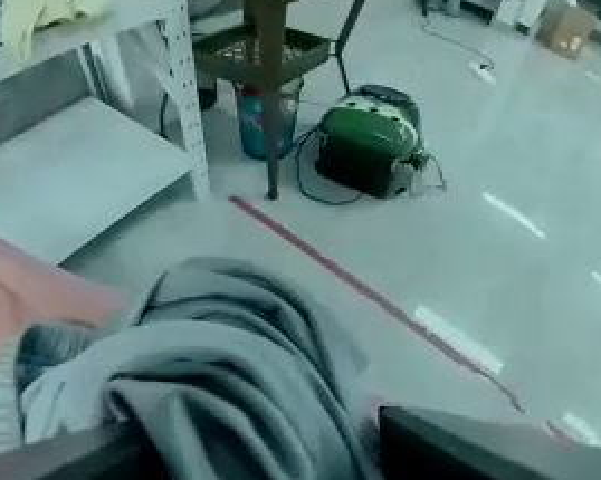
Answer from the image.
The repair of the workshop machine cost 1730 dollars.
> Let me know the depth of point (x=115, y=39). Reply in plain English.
The depth is 89.6 cm.
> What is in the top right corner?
It is a brown cardboard box on the floor.
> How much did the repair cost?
1730 dollars
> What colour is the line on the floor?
The line on the floor is red.
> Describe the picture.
A gripper's dark jaws are near a bunched grey cloth, with a shiny pale floor, a red line, a white shelf, a bin and a green machine beyond.
